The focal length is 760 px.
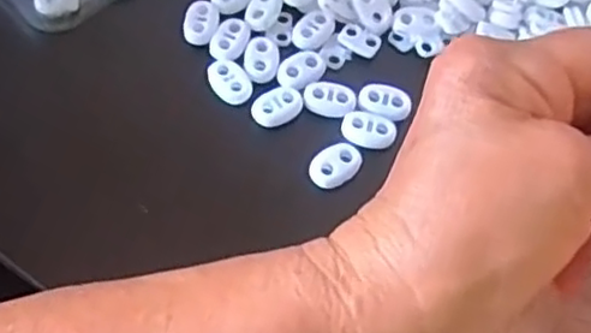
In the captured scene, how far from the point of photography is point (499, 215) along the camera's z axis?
211 mm

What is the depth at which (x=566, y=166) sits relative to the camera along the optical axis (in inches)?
8.24

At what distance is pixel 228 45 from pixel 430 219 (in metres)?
0.152

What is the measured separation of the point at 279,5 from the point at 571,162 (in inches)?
6.76

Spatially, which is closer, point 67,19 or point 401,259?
point 401,259

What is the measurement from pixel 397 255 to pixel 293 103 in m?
0.121

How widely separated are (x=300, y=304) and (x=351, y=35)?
0.163 metres

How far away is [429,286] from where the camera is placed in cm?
21.3

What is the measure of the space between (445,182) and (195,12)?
0.168 metres

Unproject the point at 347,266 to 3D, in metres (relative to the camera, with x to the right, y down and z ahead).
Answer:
(0.015, 0.029, 0.221)

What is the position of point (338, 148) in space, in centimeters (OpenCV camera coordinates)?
(1.7, -0.7, 31.3)

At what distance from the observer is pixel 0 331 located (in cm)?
22.2

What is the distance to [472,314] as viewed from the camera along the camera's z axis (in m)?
0.218

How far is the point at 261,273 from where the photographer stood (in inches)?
8.80

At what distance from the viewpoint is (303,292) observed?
0.716 feet

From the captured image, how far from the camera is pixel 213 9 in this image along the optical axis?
1.125 feet

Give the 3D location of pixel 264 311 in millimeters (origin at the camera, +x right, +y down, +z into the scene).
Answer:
(-9, 41, 217)

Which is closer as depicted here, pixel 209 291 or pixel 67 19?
pixel 209 291

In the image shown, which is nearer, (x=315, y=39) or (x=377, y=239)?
(x=377, y=239)

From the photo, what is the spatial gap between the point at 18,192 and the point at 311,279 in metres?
0.509

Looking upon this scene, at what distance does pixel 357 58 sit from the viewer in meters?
0.342
